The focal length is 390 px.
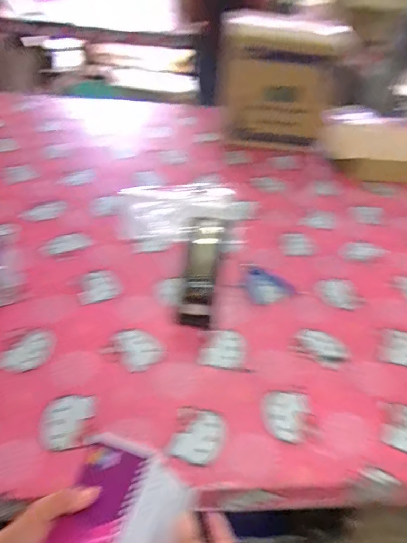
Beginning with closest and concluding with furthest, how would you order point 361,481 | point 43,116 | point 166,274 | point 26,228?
point 361,481
point 166,274
point 26,228
point 43,116

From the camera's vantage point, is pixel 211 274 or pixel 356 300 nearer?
pixel 211 274

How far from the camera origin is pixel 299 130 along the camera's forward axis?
115.3cm

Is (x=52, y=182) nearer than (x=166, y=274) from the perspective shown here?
No

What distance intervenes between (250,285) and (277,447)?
1.000 ft

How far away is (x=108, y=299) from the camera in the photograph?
717 mm

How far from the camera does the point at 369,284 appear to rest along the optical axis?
802 mm

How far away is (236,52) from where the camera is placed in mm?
1006

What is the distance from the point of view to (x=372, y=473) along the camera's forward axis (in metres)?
0.535

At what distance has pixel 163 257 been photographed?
80.1 centimetres

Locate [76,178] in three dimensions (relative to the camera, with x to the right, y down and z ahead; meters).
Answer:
(-0.327, -0.239, 1.000)

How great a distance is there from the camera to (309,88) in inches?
42.05

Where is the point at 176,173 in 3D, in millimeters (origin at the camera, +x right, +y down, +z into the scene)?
(-73, -269, 1071)

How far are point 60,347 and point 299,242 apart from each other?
21.13 inches

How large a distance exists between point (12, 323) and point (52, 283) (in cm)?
10.7

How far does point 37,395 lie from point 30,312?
160mm

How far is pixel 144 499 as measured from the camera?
324 millimetres

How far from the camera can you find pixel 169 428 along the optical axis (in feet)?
1.834

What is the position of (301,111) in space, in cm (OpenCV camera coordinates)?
(28.0, -45.6, 111.1)

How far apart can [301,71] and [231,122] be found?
0.226 m

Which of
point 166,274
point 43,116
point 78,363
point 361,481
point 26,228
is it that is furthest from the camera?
point 43,116

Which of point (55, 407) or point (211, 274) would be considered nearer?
point (55, 407)

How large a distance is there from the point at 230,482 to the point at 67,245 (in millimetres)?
542
